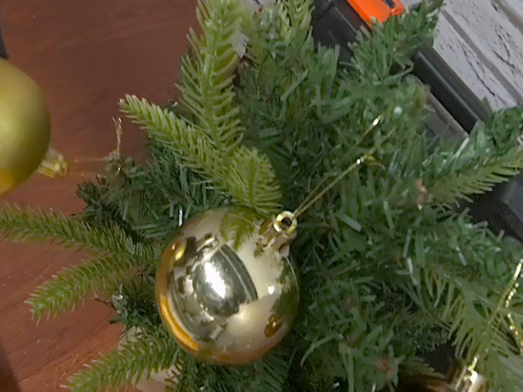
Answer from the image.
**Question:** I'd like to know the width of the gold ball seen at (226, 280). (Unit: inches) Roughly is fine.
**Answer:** 2 inches.

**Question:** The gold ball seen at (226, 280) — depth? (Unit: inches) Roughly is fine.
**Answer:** 7 inches.

